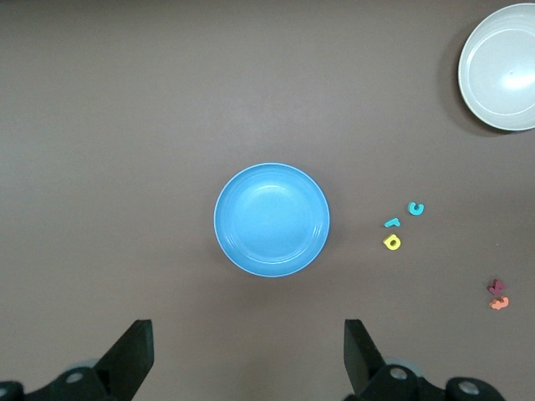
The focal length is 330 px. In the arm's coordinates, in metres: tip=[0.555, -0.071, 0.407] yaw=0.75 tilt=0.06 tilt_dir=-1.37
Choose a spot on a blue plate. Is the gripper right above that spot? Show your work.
Blue plate: at (272, 209)
Where the gripper would land: (271, 207)
Gap right in the image ~ 0.000 m
Gap up in the image ~ -0.003 m
Image right, in the arm's axes = (cos(yaw), sin(yaw)) = (cos(0.75), sin(0.75)) = (0.732, 0.682)
Image up, in the arm's axes = (-sin(yaw), cos(yaw)) = (-0.682, 0.732)
Move = gap right * image right + gap up * image up = 0.000 * (0.732, 0.682) + (-0.003) * (-0.682, 0.732) = (0.002, -0.002) m
New position = tip + move = (0.555, -0.071) + (0.002, -0.002) = (0.557, -0.073) m
Distance to move = sqrt(0.002**2 + (-0.002)**2) = 0.003 m
Lined up (within 0.02 m)? 0.003 < 0.02, so yes
